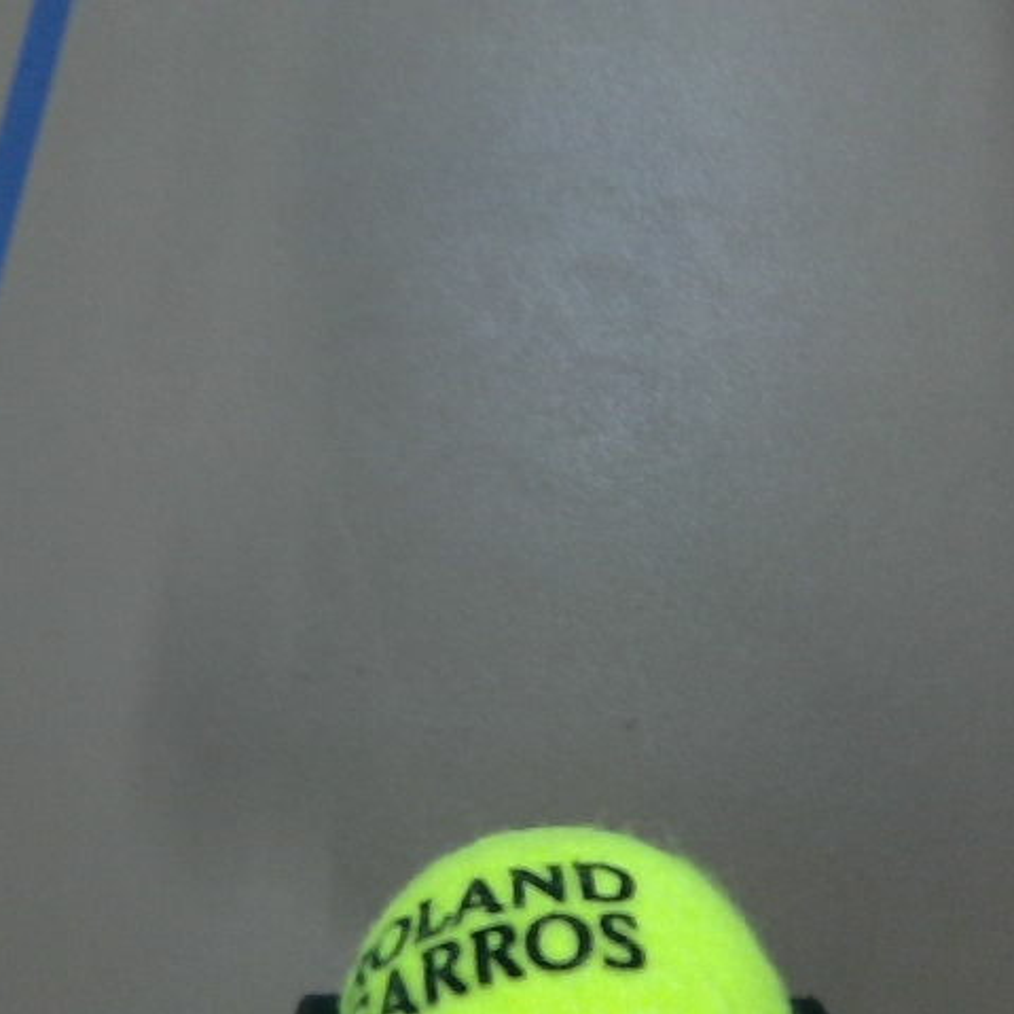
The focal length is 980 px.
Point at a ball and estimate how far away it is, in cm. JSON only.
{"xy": [555, 919], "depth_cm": 12.4}
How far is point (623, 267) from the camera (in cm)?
22.3
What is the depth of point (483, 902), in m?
0.128
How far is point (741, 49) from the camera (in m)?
0.237
